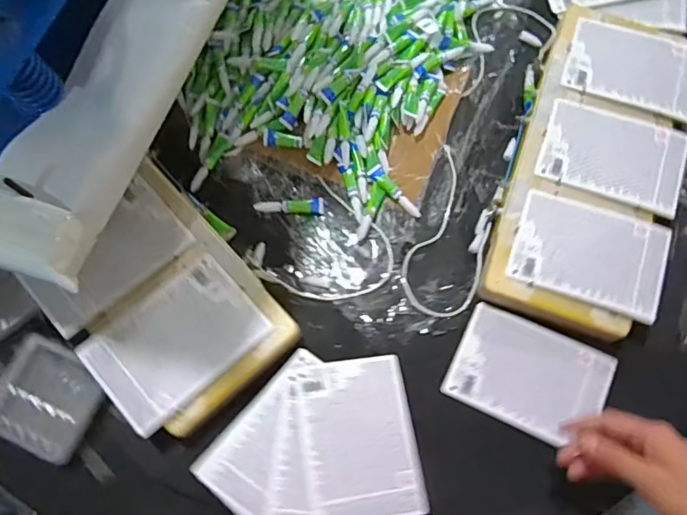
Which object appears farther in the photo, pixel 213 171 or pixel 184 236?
pixel 213 171

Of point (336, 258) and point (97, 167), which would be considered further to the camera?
point (336, 258)

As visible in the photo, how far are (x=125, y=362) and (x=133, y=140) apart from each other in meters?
0.222

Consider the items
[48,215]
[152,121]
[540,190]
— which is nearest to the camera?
[48,215]

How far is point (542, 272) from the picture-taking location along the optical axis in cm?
56.7

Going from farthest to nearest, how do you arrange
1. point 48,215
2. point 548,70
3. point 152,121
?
point 548,70, point 152,121, point 48,215

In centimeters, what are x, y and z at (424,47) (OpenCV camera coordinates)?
(10.7, -27.5, 69.0)

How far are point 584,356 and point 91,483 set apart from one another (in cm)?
55.7

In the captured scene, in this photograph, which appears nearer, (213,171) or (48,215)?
(48,215)

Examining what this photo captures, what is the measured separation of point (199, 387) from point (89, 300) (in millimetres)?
152

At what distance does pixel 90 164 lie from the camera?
1.574 feet

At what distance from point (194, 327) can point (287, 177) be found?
220 mm

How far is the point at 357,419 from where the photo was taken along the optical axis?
0.538 meters

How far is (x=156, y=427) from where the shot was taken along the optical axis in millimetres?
507

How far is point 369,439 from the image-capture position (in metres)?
0.531

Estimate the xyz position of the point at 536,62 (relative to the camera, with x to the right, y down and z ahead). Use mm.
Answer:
(257, -257, 685)

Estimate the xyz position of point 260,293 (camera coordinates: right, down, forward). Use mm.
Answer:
(-92, 41, 566)

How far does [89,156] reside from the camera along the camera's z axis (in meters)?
0.480

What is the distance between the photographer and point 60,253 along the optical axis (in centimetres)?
45.8

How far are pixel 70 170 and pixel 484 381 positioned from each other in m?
0.465

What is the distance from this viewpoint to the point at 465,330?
0.585m

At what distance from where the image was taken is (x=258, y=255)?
611 millimetres

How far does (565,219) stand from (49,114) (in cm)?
53.7
